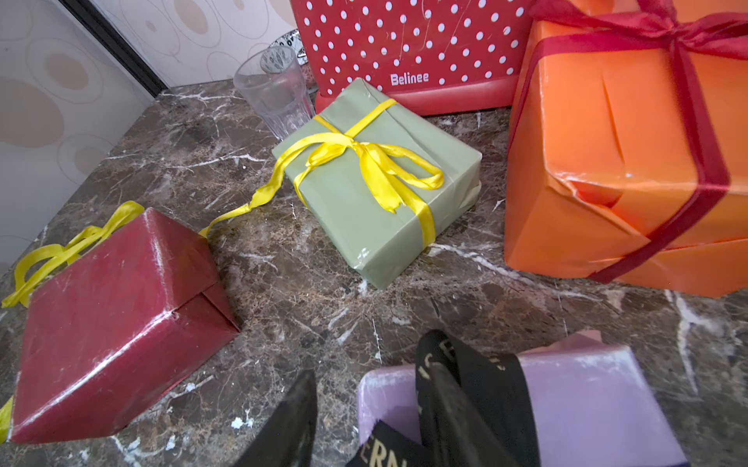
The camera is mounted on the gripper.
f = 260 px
1. If the black lettered ribbon at <498, 388> were mistakenly moved to exactly where the tied yellow bow at <372, 162> is, would it shift to the right or left?
A: left
B: right
A: left
2. From the wrist camera's view, on which side of the gripper, left or right, could another object sit without sharing the black lettered ribbon at <498, 388>'s side?
A: right
B: left
B: left
3. If the image centre were the origin and the x-axis pointed right, would the lilac box at <586, 396>'s x value be negative or positive?
A: positive
B: negative
A: positive
